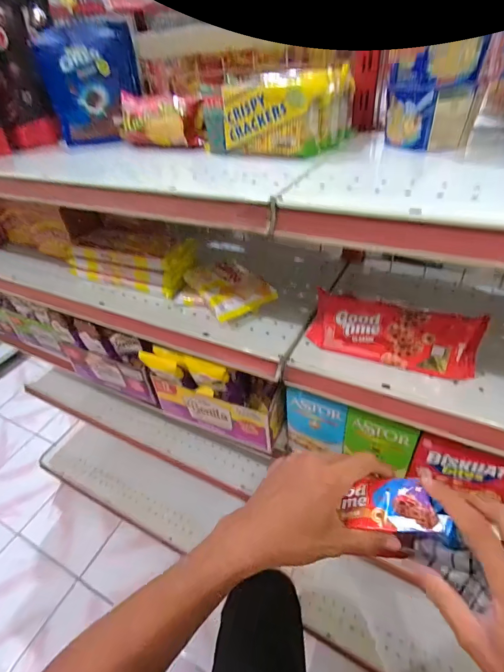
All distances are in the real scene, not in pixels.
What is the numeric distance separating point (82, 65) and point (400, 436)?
692 millimetres

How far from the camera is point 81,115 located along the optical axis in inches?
22.83

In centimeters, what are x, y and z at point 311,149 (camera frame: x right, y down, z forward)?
(6.8, -21.2, 41.0)

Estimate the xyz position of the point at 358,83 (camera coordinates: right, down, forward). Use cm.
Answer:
(13.7, -32.7, 46.7)

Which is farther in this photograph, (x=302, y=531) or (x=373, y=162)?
(x=373, y=162)

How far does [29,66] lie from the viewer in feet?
1.923

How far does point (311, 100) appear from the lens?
1.269ft

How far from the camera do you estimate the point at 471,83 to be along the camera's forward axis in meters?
0.355

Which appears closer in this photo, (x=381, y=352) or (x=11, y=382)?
(x=381, y=352)

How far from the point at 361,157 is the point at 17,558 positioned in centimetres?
145.7

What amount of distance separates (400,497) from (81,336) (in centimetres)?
57.5

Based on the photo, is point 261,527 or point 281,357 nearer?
point 261,527

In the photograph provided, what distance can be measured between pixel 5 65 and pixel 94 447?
1.047 m

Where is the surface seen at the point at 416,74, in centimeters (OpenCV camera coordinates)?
(16.5, -26.2, 36.1)

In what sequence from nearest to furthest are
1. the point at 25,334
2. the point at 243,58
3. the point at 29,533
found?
the point at 243,58, the point at 25,334, the point at 29,533

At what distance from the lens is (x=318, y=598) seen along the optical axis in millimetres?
847

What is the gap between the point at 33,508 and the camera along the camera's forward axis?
1.286 meters

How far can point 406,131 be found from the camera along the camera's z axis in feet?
1.280

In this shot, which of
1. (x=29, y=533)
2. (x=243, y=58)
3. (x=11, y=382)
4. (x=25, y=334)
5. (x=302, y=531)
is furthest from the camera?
(x=11, y=382)

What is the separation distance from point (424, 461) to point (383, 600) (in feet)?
1.933

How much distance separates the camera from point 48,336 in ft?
2.498

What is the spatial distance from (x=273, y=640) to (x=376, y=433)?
0.405 metres

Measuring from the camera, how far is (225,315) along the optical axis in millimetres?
501
